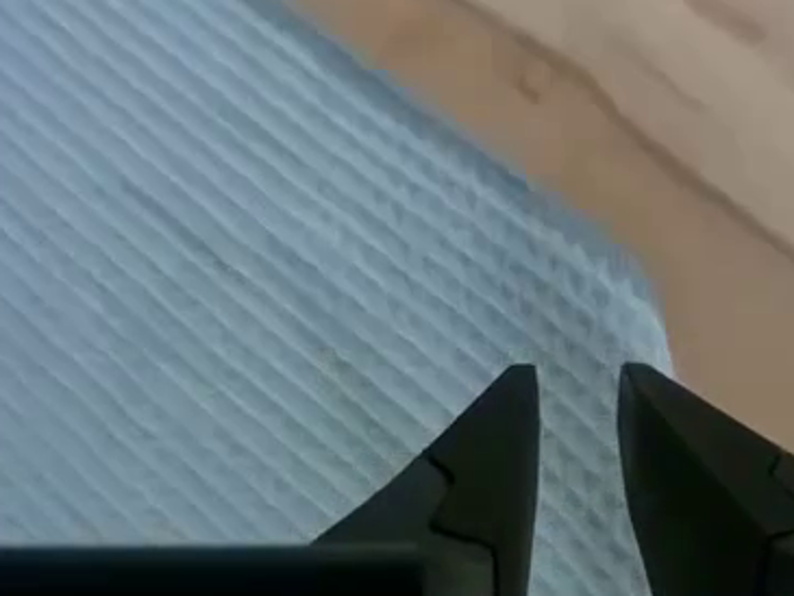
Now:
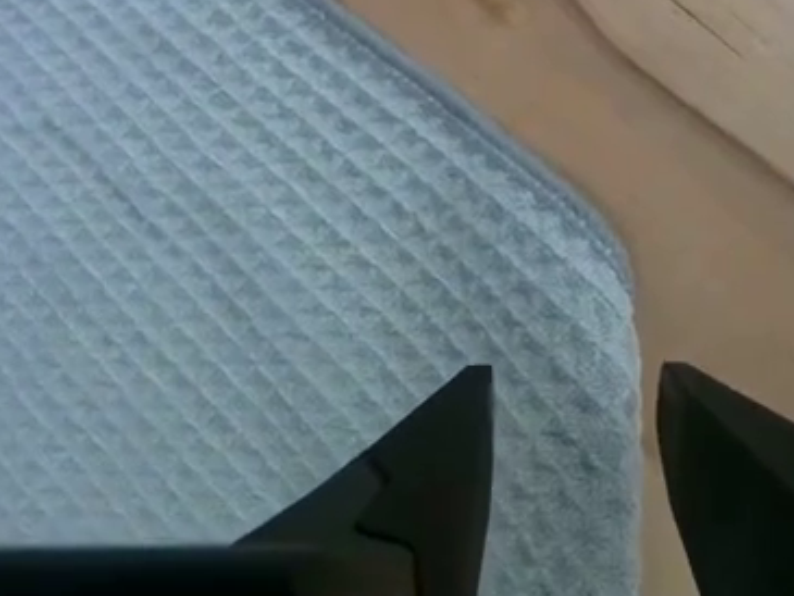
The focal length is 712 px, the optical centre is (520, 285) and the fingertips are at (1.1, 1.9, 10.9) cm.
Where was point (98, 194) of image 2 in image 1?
[182, 248]
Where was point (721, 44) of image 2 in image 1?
[714, 126]
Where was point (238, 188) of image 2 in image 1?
[316, 240]
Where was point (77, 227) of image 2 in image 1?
[161, 278]
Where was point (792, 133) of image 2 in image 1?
[770, 195]
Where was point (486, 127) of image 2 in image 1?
[535, 191]
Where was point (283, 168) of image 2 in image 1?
[358, 224]
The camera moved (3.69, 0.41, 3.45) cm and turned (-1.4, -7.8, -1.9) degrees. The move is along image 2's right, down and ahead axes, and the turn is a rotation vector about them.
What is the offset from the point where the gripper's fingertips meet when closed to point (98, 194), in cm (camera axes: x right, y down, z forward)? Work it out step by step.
Match in image 1: (182, 248)
Lens distortion: small
Corrected for the turn = (182, 248) rotated by (1.4, 7.8, 1.9) degrees = (295, 224)
Shift in x = 295 − 98 = 197 px
Pixels from centre = 295 − 520 = -225 px
Depth = (focal length × move right − pixels from centre × move ahead) / shift = (712 × 3.69 − (-225) × 3.45) / 197 = (2627.28 − (-776.25)) / 197 = 3403.53 / 197 = 17.3 cm
Right of the camera = (x − centre x) × depth / focal length = (98 − 520) × 17.3 / 712 = -10.3 cm
Down from the camera = (y − centre y) × depth / focal length = (194 − 285) × 17.3 / 712 = -2.2 cm
Offset = (right, down, depth) − fingertips = (-10.3, -2.2, 17.3) − (1.1, 1.9, 10.9) = (-11.4, -4.1, 6.4) cm
Between the fingers? no
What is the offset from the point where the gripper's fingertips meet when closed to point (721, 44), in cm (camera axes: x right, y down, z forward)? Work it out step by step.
Match in image 1: (714, 126)
Lens distortion: small
Corrected for the turn = (714, 126) rotated by (1.4, 7.8, 1.9) degrees = (830, 108)
Shift in x = 830 − 721 = 109 px
Pixels from centre = 830 − 520 = 310 px
Depth = (focal length × move right − pixels from centre × move ahead) / shift = (712 × 3.69 − 310 × 3.45) / 109 = (2627.28 − 1069.5) / 109 = 1557.78 / 109 = 14.3 cm
Right of the camera = (x − centre x) × depth / focal length = (721 − 520) × 14.3 / 712 = 4.0 cm
Down from the camera = (y − centre y) × depth / focal length = (44 − 285) × 14.3 / 712 = -4.8 cm
Offset = (right, down, depth) − fingertips = (4.0, -4.8, 14.3) − (1.1, 1.9, 10.9) = (2.9, -6.7, 3.4) cm
Between the fingers? no
